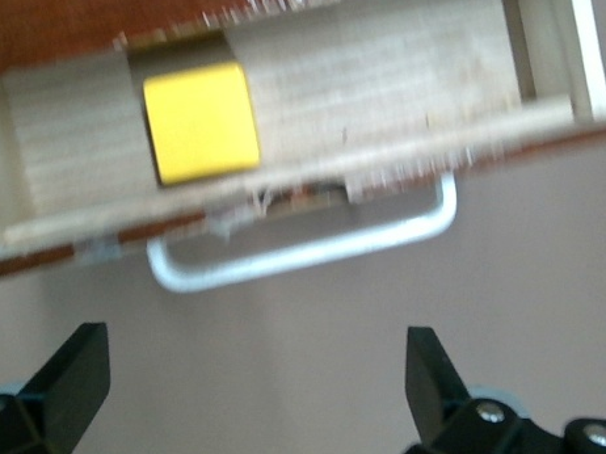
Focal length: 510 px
Q1. As viewed from the wrist camera, by how much is the yellow block at [201, 122] above or below the gripper's line? Measure in meters. A rough figure will do.
A1. up: 0.06

Q2. How far does the hand need to go straight ahead to be even with the yellow block at [201, 122]? Measure in meters. A rough figure will do. Number only.
A2. 0.10

Q3. Determine whether the yellow block at [201, 122] is positioned to the right of the gripper in the frame.
A3. No.

